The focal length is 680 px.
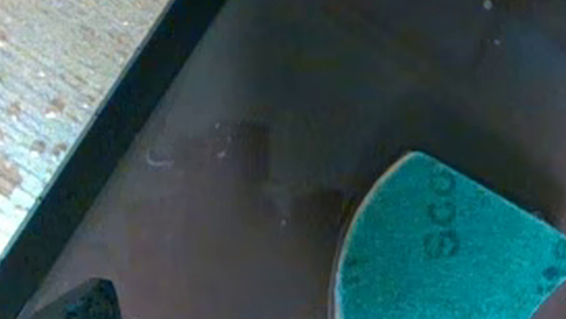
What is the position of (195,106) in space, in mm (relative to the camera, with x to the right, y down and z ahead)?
(-28, -18, 228)

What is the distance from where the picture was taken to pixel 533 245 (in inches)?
8.08

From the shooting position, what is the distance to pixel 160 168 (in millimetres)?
227

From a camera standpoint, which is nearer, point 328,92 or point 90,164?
point 90,164

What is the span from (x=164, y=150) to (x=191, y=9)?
0.156 feet

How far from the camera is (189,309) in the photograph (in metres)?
0.229

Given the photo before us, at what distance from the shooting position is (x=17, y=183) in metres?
0.226

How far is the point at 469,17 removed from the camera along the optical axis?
235mm

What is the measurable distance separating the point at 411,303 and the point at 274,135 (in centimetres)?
7.1

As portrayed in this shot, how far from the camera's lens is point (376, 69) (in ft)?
0.764

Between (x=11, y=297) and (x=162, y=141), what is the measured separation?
61 mm

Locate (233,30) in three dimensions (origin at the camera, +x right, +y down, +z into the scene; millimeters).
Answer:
(-16, -44, 229)

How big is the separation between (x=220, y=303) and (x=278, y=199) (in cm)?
3.8

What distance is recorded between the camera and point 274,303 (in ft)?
0.760

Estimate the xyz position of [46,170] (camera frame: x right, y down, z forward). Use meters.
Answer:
(-0.073, 0.003, 0.227)

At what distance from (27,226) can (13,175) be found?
45 millimetres

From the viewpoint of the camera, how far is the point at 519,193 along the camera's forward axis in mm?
238

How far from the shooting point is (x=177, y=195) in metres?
0.228

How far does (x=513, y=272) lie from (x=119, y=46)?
14.6 cm

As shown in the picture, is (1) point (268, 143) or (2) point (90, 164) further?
(1) point (268, 143)
